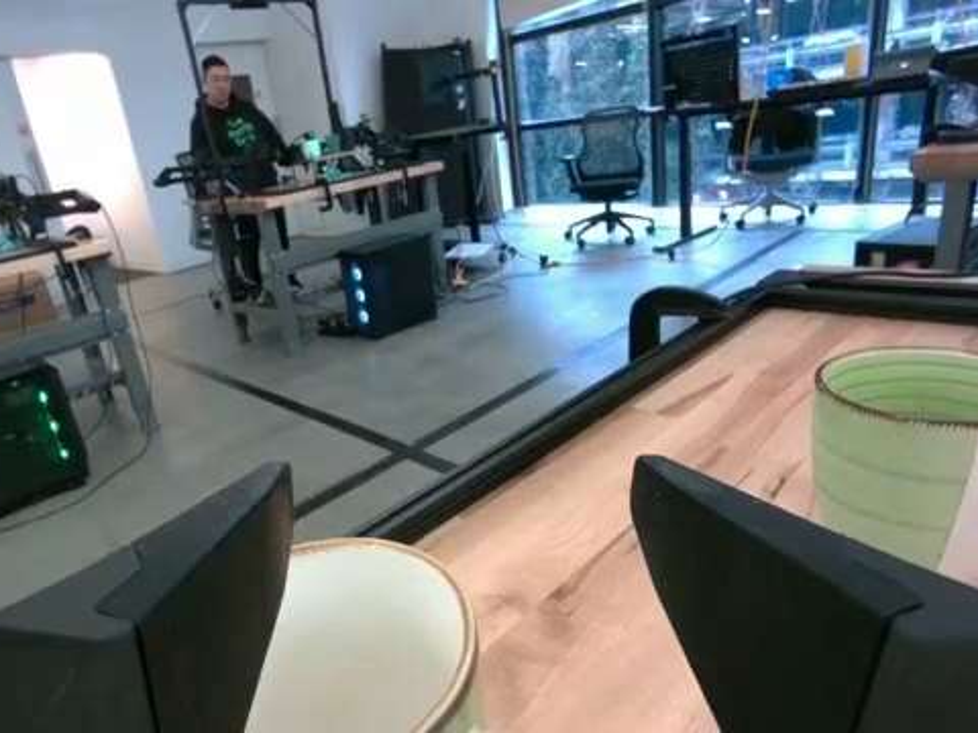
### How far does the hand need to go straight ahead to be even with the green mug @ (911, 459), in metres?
0.150 metres

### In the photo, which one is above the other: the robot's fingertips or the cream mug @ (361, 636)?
The robot's fingertips

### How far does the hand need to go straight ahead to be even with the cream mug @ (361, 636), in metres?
0.053 metres

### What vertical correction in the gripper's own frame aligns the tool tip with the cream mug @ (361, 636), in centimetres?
Down by 7.8 centimetres

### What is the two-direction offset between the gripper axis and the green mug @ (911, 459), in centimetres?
Right by 20.5 centimetres / down by 7.2 centimetres

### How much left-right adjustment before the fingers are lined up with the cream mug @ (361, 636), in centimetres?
Left by 2.0 centimetres

